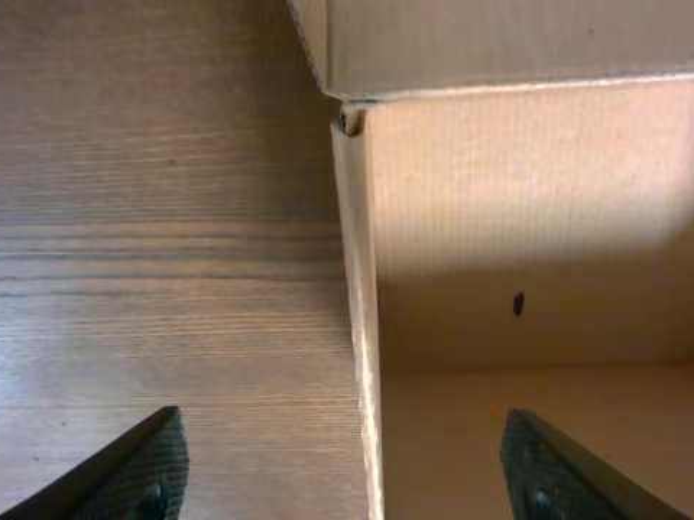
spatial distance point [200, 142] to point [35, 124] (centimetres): 7.2
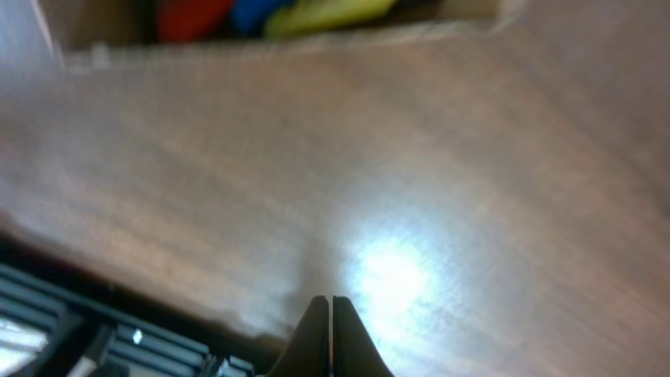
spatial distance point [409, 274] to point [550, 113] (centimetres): 17.4
